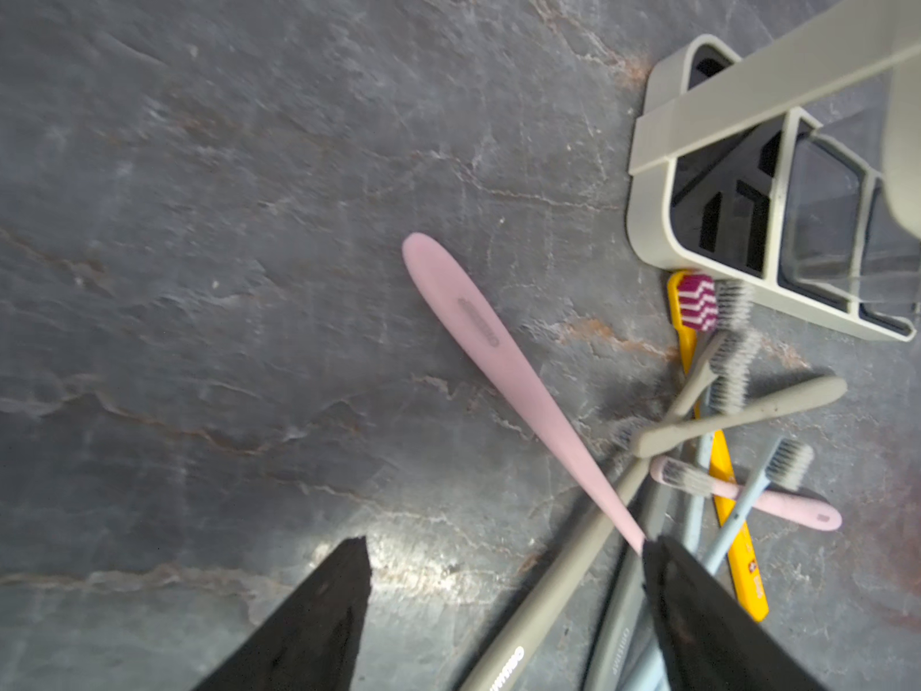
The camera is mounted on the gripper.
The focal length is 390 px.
the pink toothbrush at [480, 341] relative offset (hand frame): Left 0.6 cm, up 3.0 cm and forward 5.1 cm.
finger alignment to the beige handle at [556, 589]: Right 2.1 cm and down 5.4 cm.
the beige handle at [556, 589] offset from the fingertips along pointing direction: 2.7 cm.
